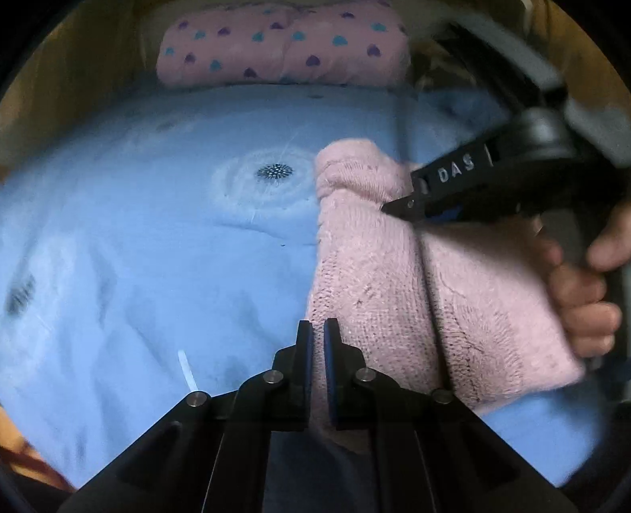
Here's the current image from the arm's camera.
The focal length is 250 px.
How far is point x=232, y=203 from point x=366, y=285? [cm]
I'd say 15.4 centimeters.

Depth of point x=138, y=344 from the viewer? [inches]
Maybe 4.9 inches.

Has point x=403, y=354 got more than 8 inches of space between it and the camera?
no

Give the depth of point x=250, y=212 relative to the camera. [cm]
Depth: 21.4 centimeters.

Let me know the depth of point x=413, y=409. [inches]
I'd estimate 2.5 inches.

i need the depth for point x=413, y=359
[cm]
It's roughly 10.6 centimeters from the lens.

